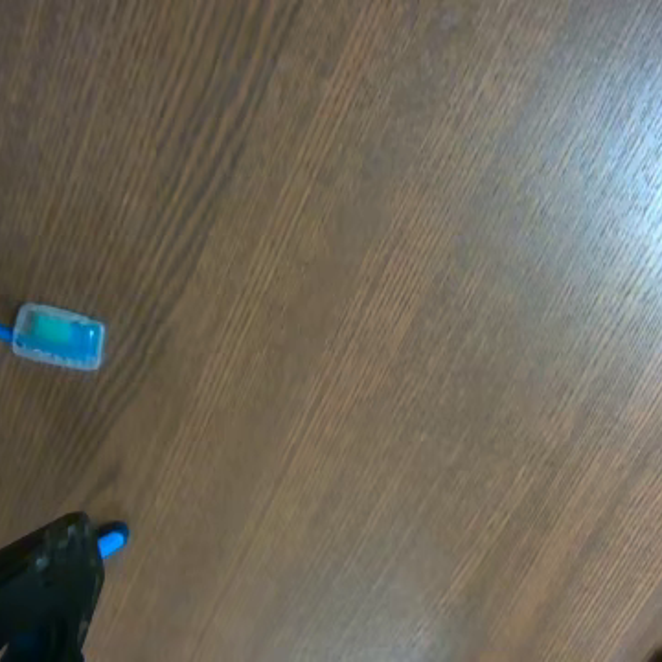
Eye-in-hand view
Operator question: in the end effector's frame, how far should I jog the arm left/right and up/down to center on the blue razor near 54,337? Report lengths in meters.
Left: 0.152 meters / down: 0.044 meters

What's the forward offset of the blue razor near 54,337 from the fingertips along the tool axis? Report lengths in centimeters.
About 17.1 centimeters

